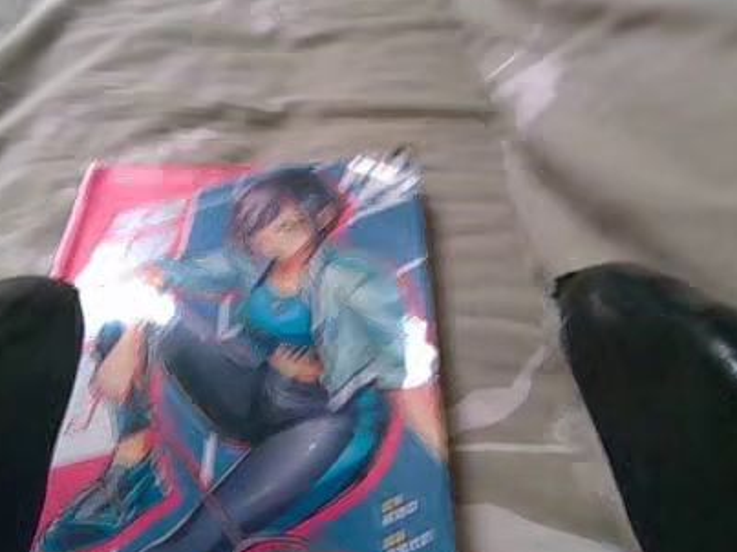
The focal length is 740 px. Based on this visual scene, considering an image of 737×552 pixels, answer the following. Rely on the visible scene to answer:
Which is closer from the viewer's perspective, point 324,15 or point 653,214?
point 653,214

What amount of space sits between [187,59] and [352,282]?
0.188 metres

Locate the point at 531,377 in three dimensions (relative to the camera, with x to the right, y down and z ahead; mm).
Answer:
(56, 35, 258)

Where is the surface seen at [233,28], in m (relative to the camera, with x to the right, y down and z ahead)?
(-0.077, -0.140, 0.407)

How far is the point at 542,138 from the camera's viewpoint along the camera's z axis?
0.275m

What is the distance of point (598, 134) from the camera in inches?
9.83

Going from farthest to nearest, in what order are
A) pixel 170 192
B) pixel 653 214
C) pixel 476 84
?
pixel 476 84 → pixel 170 192 → pixel 653 214

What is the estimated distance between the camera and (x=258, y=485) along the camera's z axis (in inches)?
8.64

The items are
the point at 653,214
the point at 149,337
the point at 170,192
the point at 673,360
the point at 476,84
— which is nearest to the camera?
the point at 673,360

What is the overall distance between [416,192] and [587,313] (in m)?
0.211

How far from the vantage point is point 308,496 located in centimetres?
21.7

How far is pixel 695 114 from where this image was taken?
0.229 meters

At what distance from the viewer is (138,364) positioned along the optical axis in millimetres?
247

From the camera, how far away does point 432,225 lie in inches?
12.07

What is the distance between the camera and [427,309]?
0.266 m

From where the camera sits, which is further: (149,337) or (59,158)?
(59,158)

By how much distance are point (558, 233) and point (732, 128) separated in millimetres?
61

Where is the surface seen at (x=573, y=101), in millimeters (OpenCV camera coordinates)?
(72, -62, 267)

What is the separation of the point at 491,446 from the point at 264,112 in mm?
204

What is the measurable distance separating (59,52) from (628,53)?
0.294m

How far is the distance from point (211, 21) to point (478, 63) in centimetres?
16.0

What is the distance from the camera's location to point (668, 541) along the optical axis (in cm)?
8.2

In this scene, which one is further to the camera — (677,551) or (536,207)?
(536,207)
